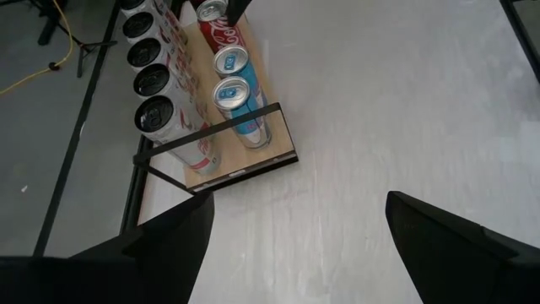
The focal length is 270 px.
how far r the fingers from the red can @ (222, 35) Around 43.5cm to the red can @ (222, 35).
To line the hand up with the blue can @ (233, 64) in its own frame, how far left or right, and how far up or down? Shift 6.6cm left and 4.3cm up.
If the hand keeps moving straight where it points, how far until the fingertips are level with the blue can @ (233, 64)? About 30.6cm.
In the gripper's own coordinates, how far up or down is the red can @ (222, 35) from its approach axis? Move 8.9cm up.
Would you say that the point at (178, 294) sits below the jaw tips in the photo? Yes.
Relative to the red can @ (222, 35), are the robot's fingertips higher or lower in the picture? In the picture, the robot's fingertips appear lower than the red can @ (222, 35).
